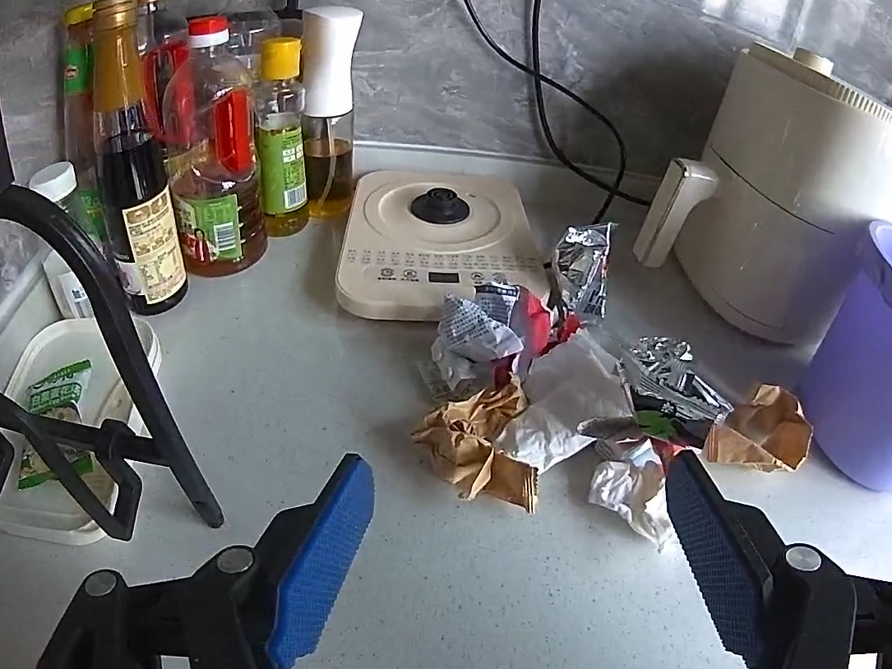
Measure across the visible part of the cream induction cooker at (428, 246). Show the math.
True size ≈ 17.6 cm
Edge pixels: (341, 246), (540, 246)
Size in pixels = 540 - 341 = 199 px
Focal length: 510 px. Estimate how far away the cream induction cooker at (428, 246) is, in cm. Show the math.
Depth = focal length × true size / size in pixels = 510 × 17.6 / 199 = 45.1 cm
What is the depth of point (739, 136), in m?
0.408
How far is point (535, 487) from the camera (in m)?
0.273
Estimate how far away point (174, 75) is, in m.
0.282
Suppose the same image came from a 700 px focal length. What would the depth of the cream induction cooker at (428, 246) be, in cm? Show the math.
Depth = focal length × true size / size in pixels = 700 × 17.6 / 199 = 61.9 cm
